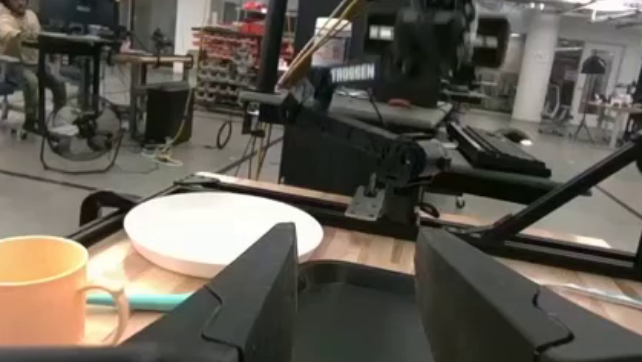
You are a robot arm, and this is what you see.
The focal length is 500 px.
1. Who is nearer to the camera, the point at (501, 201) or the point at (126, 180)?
The point at (501, 201)
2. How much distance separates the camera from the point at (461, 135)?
~1.23 meters
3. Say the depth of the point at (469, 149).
~1.14 meters
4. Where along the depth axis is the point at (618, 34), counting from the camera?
~4.84 meters
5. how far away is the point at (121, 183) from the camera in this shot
~3.60 meters
